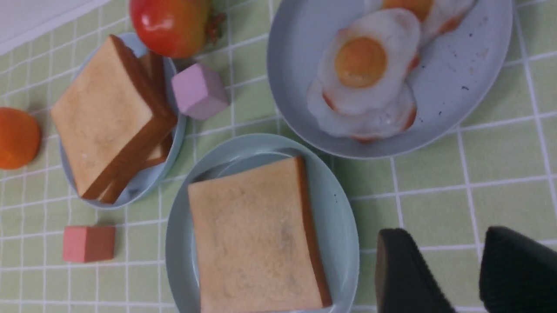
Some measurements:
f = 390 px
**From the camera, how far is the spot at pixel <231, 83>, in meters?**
0.384 meters.

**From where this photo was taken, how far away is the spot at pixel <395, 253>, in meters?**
0.097 meters.

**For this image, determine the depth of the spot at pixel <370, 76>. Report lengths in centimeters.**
29.7 centimeters.

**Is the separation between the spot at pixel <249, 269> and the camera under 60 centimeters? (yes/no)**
Yes.

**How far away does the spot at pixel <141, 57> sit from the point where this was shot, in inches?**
16.5 inches.

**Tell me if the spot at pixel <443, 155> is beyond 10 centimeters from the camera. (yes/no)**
Yes.

